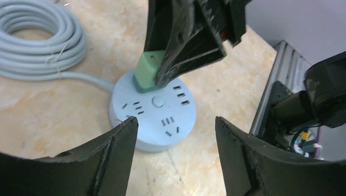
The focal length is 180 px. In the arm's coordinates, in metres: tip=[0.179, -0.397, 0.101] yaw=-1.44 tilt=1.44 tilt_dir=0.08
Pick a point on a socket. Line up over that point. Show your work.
Socket: at (153, 118)
Going straight down, the gripper lands at: (156, 140)
Error right in the image ≈ -0.006 m
Error up in the image ≈ 0.025 m
Image right, in the arm's axes = (cos(yaw), sin(yaw)) = (cos(-1.44), sin(-1.44)) = (0.130, -0.991)
Image up, in the arm's axes = (-sin(yaw), cos(yaw)) = (0.991, 0.130)
Move = error right × image right + error up × image up = -0.006 × (0.130, -0.991) + 0.025 × (0.991, 0.130) = (0.024, 0.009) m
New position = tip + move = (0.179, -0.397) + (0.024, 0.009) = (0.203, -0.388) m
Length of the move = √(0.024² + 0.009²) = 0.026 m
Lined up before the move (within 0.02 m)? 0.026 ≥ 0.02, so no
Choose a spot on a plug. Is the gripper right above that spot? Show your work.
Plug: at (147, 73)
Going straight down, the gripper lands at: (156, 140)
Error right in the image ≈ -0.025 m
Error up in the image ≈ 0.055 m
Image right, in the arm's axes = (cos(yaw), sin(yaw)) = (cos(-1.44), sin(-1.44)) = (0.130, -0.991)
Image up, in the arm's axes = (-sin(yaw), cos(yaw)) = (0.991, 0.130)
Move = error right × image right + error up × image up = -0.025 × (0.130, -0.991) + 0.055 × (0.991, 0.130) = (0.051, 0.032) m
New position = tip + move = (0.179, -0.397) + (0.051, 0.032) = (0.230, -0.365) m
Length of the move = √(0.051² + 0.032²) = 0.060 m
Lined up (within 0.02 m)? 0.060 ≥ 0.02, so no
